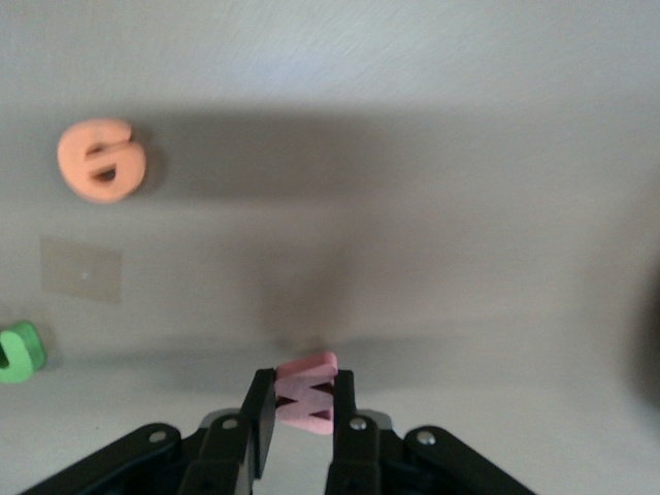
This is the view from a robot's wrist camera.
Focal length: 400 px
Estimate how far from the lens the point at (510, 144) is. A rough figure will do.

14 cm

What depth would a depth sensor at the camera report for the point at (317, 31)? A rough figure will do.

13 cm

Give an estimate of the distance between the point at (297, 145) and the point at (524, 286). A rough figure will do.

11 cm

